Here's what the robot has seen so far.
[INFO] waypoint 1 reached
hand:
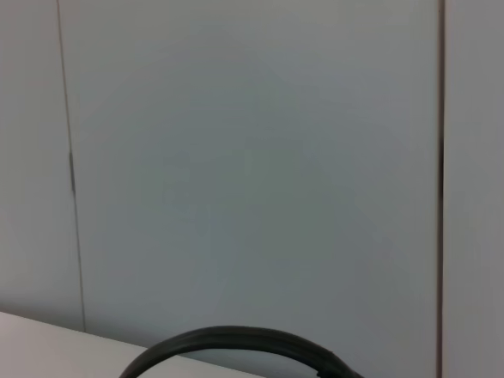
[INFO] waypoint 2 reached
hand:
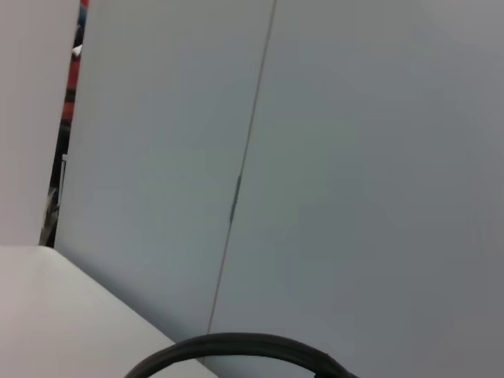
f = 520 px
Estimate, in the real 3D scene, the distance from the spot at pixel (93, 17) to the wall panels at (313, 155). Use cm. 46.7
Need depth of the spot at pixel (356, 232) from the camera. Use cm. 45.1
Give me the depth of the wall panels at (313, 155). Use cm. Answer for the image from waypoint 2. 48.6
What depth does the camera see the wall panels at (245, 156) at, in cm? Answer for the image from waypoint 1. 47.5
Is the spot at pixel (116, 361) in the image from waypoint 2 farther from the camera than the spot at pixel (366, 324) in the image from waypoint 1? Yes
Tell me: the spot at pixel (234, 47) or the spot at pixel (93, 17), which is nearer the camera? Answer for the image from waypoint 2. spot at pixel (234, 47)
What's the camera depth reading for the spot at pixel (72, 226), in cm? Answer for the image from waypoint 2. 80.6
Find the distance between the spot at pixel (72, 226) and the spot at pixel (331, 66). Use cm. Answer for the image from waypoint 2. 51.0
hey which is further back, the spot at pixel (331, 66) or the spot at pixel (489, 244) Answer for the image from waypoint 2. spot at pixel (331, 66)
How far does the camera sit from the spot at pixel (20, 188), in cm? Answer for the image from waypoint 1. 63.0
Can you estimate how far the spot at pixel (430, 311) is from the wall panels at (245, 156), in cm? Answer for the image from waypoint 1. 20.3
